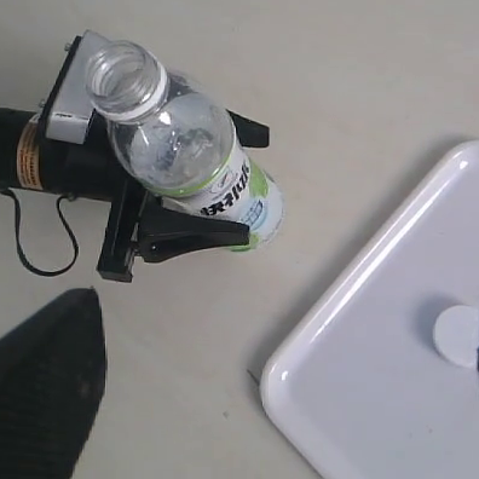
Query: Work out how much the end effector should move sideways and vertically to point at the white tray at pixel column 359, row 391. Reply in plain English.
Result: Jog 0.053 m right and 0.223 m down.
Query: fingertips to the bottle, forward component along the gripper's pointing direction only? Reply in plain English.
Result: Looks like 0.184 m.
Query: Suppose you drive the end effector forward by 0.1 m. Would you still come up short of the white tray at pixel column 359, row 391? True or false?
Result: true
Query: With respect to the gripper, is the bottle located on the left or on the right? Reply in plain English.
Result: Easy: left.
